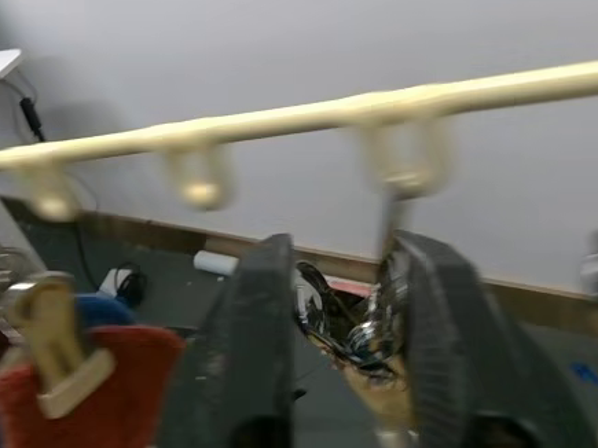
[request] The spot at pixel [263, 301] closer than the spot at pixel [393, 265]?
[reply] Yes.
[request] ok so the spot at pixel [450, 340] and the spot at pixel [288, 239], which one is further away from the camera in this shot
[reply] The spot at pixel [288, 239].
[request] More than 200cm between the camera and the spot at pixel [28, 101]?
[reply] No.
